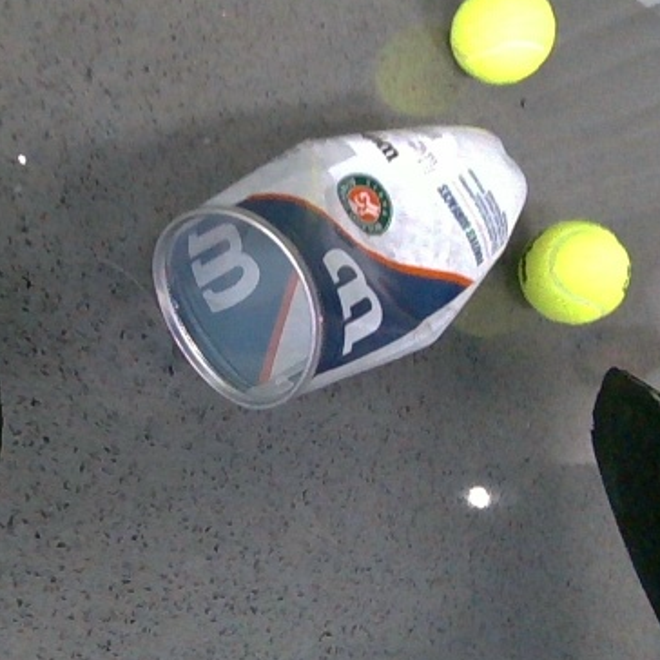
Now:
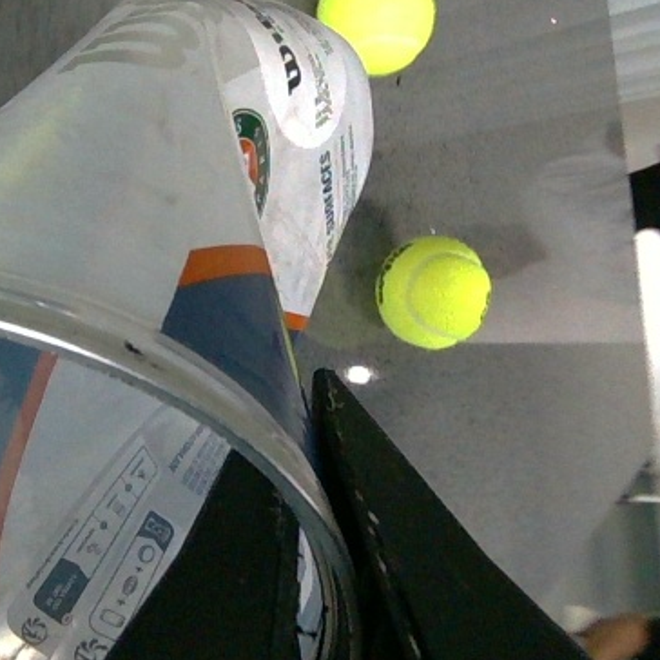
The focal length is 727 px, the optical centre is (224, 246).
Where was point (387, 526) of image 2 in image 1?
on the gripper
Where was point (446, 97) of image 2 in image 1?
[566, 126]
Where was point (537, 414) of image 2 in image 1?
out of view
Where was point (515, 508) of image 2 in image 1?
out of view
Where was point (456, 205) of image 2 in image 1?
hidden
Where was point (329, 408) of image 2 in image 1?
on the gripper
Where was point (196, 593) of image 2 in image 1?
on the gripper
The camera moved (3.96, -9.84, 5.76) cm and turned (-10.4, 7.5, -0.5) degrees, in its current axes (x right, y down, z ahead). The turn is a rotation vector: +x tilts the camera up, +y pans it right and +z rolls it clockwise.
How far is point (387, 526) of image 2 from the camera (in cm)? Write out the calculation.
In image 1: it moves with the camera, so can't triangulate
Estimated depth ≈ 7.0 cm
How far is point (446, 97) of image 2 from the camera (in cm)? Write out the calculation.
In image 1: (566, 126)
Lens distortion: small
Corrected for the turn = (566, 126) rotated by (10.4, -7.5, 0.5) degrees = (470, -3)
Disparity in y = -3 - 97 = -100 px
Pixels from centre = -3 - 246 = -249 px
Depth = (focal length · move down - pixels from centre · move ahead) / disparity = (727 · (-9.84) - (-249) · 5.76) / (-100) = (-7153.68 - (-1434.24)) / (-100) = -5719.44 / (-100) = 57.2 cm
